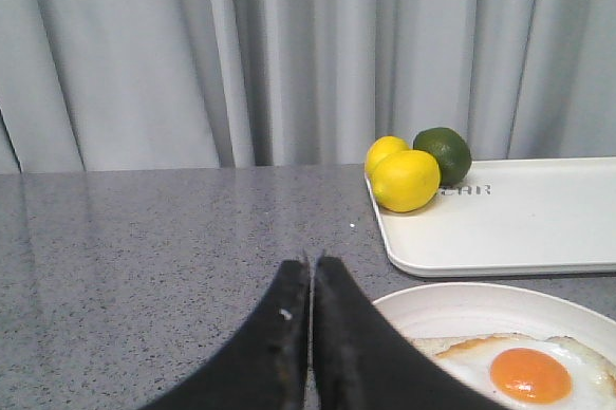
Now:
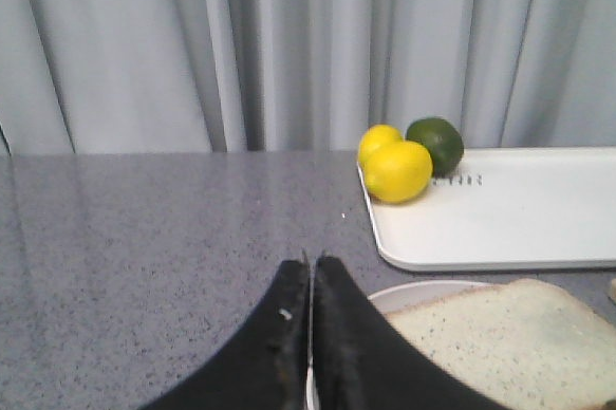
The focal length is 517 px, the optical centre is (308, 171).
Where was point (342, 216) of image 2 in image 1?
[351, 225]
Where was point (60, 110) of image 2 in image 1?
[71, 128]
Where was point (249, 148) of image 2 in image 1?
[257, 163]
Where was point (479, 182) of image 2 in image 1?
[487, 191]
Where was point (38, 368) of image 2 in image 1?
[46, 374]
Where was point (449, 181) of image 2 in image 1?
[458, 191]
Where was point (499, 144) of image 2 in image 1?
[506, 155]
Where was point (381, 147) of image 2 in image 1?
[389, 156]
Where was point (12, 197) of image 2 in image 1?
[22, 212]
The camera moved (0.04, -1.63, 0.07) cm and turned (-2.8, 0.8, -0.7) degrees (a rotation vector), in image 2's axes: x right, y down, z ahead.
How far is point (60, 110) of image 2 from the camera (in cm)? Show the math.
Match in image 1: (71, 128)
Lens distortion: small
Without the rotation = (71, 128) rotated by (2.8, -0.8, 0.7) degrees = (62, 99)
Parallax in y = 99 - 110 = -11 px
Pixels from centre = 99 - 171 = -72 px
Depth = (focal length · move down - pixels from centre · move ahead) / parallax = (517 · (-1.63) - (-72) · 0.07) / (-11) = (-842.71 - (-5.04)) / (-11) = -837.67 / (-11) = 76.2 cm
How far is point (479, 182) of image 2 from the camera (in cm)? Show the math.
Match in image 1: (487, 191)
Lens distortion: small
Without the rotation = (487, 191) rotated by (2.8, -0.8, 0.7) degrees = (479, 168)
Parallax in y = 168 - 182 = -14 px
Pixels from centre = 168 - 171 = -3 px
Depth = (focal length · move down - pixels from centre · move ahead) / parallax = (517 · (-1.63) - (-3) · 0.07) / (-14) = (-842.71 - (-0.21)) / (-14) = -842.5 / (-14) = 60.2 cm
